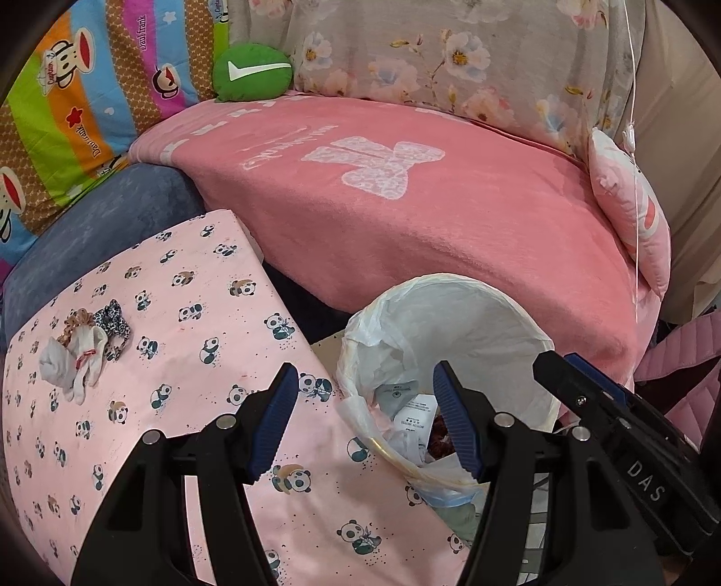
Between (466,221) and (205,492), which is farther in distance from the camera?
(466,221)

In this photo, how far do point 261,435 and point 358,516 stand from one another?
172mm

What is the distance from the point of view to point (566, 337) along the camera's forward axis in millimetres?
326

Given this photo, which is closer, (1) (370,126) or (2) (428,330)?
(2) (428,330)

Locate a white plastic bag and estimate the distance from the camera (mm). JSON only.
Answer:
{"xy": [473, 334], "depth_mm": 379}

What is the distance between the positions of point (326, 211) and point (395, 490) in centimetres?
37.5

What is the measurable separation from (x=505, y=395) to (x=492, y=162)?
1.599ft

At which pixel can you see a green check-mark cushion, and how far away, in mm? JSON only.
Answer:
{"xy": [253, 70], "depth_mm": 771}

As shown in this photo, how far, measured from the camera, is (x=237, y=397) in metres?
0.23

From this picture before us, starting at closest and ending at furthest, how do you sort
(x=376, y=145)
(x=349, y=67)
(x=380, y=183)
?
(x=380, y=183) < (x=376, y=145) < (x=349, y=67)

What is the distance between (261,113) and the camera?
68.7cm

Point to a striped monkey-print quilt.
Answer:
[77, 113]

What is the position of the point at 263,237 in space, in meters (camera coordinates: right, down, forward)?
(-0.212, -0.119, 0.535)

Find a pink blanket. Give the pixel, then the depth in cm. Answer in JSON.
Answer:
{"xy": [428, 203], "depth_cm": 39.6}

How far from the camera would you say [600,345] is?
0.29 meters

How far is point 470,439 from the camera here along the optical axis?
7.5 centimetres

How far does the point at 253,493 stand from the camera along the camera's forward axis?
0.584 feet

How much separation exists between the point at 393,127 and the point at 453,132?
0.17m

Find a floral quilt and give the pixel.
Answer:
(451, 54)

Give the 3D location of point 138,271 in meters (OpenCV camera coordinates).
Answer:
(-0.357, -0.038, 0.322)

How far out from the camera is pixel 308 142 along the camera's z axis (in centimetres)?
52.0

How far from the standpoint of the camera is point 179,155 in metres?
0.53

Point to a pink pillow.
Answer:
(631,212)
